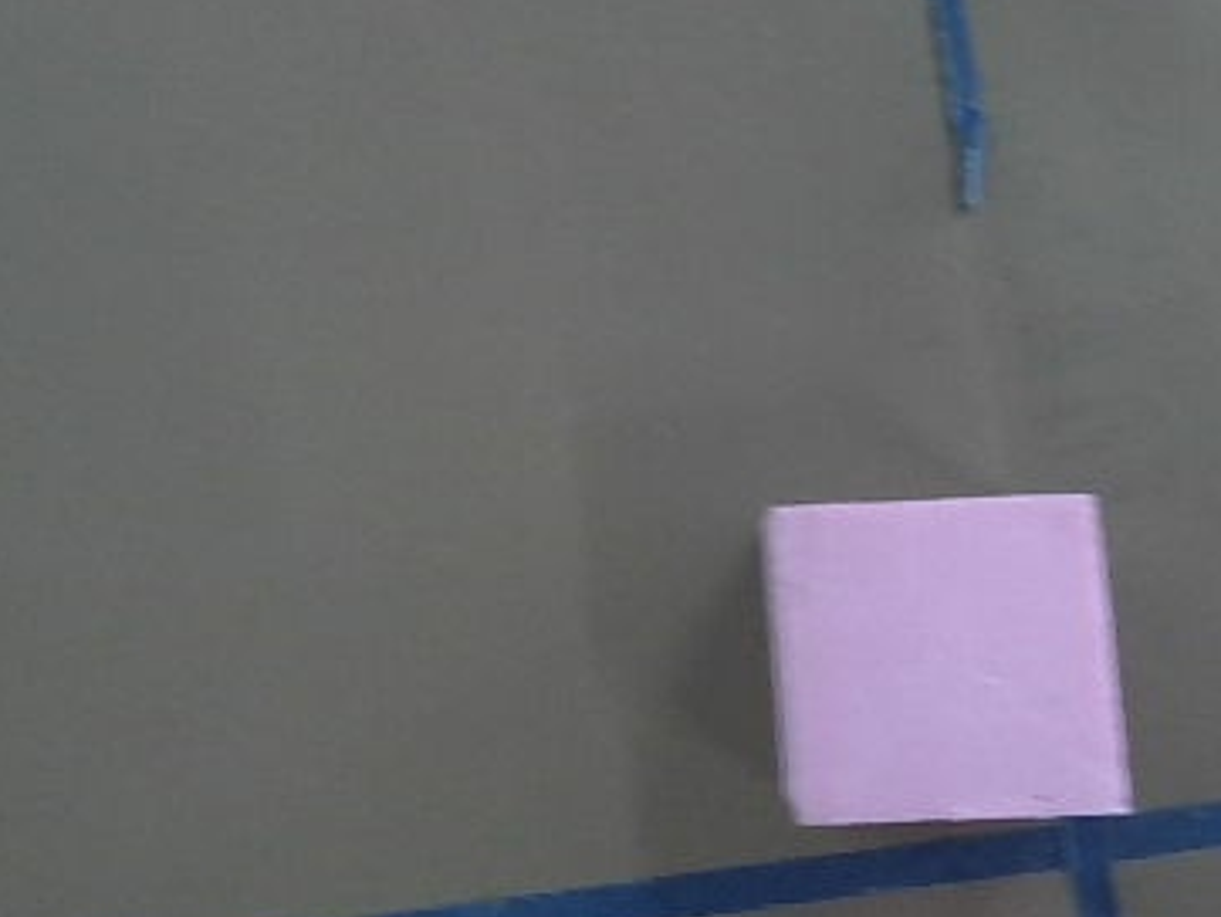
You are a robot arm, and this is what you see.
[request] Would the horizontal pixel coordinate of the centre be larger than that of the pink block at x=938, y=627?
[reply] No.
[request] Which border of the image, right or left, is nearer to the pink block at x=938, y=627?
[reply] Right.
